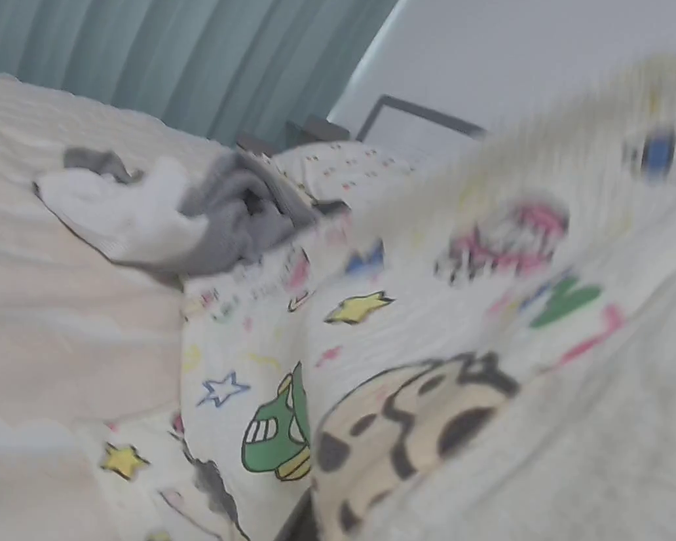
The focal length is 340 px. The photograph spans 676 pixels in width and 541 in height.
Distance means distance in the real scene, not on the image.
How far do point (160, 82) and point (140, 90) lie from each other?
0.080 metres

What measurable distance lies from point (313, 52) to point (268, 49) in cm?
22.3

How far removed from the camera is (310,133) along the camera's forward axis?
1443 mm

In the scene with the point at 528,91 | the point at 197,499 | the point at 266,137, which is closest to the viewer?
the point at 197,499

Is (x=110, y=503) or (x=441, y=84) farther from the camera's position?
(x=441, y=84)

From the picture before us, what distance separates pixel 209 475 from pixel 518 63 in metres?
1.292

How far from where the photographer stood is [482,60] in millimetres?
1043

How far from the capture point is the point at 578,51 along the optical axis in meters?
0.802

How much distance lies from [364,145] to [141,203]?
1072 mm

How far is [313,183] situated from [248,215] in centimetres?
69.6

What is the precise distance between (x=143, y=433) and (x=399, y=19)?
5.892ft

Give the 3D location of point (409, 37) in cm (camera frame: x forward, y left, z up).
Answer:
(131.8, -30.6, 101.8)

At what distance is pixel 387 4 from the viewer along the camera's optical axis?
1.386m

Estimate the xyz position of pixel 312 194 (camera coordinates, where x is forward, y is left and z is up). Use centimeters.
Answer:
(95.9, 7.3, 21.5)

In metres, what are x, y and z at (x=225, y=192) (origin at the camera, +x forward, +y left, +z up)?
(0.284, 0.097, 0.069)

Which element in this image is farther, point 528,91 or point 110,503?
point 528,91

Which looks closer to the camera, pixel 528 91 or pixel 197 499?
pixel 197 499

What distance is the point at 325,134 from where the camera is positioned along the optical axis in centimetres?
141.8

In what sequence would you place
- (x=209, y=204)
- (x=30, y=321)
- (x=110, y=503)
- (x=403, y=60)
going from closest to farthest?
(x=110, y=503) < (x=30, y=321) < (x=209, y=204) < (x=403, y=60)

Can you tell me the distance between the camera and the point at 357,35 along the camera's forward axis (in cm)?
144.1

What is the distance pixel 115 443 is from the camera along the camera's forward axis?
13.3 centimetres

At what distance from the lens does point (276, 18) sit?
1235 mm

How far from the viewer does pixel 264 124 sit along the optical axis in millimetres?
1543
